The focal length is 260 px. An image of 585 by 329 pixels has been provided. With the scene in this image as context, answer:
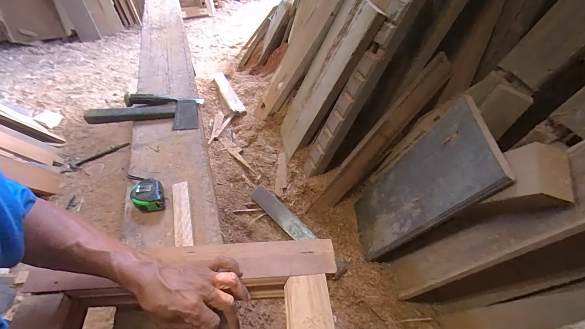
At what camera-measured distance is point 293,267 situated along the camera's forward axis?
1.458 ft

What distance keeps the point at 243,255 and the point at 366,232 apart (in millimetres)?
712

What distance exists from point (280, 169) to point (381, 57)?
634mm

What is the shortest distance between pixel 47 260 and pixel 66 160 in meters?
1.539

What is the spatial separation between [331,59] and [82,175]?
58.96 inches

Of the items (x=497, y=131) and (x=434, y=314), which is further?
(x=434, y=314)

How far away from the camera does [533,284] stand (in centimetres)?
75.3

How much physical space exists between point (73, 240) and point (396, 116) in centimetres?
102.2

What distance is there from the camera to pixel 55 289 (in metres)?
0.415

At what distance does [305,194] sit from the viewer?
3.717 ft

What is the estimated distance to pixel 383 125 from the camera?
1.031 m

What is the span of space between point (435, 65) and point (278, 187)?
0.787 metres

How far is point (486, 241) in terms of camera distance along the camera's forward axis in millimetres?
673

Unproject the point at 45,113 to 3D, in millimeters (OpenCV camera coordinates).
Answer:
(-1647, -341, 1766)

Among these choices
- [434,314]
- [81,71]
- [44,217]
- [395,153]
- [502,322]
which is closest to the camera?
[44,217]

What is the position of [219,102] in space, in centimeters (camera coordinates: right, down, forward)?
(-47.5, -40.2, 172.2)

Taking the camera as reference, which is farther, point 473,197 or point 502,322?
point 502,322

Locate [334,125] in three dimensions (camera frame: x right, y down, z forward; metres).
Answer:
(0.166, -0.152, 1.044)

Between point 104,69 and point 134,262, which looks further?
point 104,69

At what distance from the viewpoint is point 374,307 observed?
36.45 inches

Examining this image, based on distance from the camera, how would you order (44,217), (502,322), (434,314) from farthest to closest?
(434,314), (502,322), (44,217)

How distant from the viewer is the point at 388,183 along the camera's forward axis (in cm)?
99.5

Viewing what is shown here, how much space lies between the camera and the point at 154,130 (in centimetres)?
78.0
